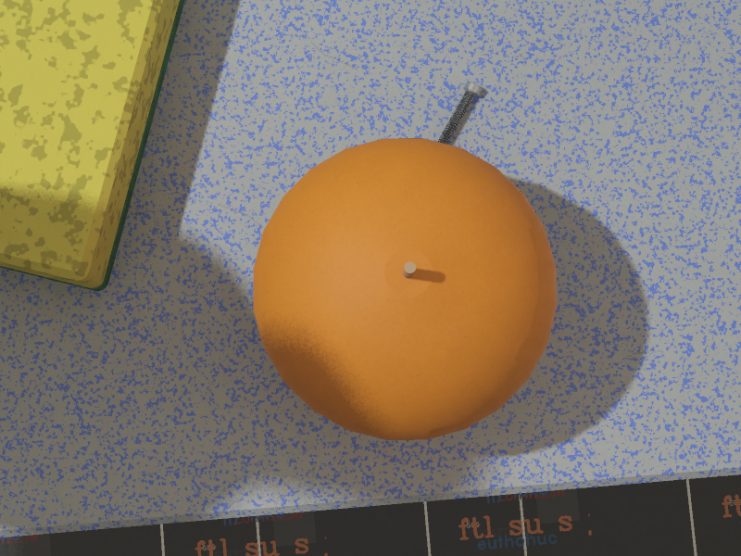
1. How far does the bolt at column 459, row 110 lie from the point of view of this shot?
372 mm
2. How far does the spot at column 62, row 60 lie from the point of view of this shot?
347 mm
3. How far does the spot at column 384, row 444 lie from the point of view of this shot?
365 mm
4. How far does the spot at column 560, row 186 lie from the point of view of this shot?
373 mm
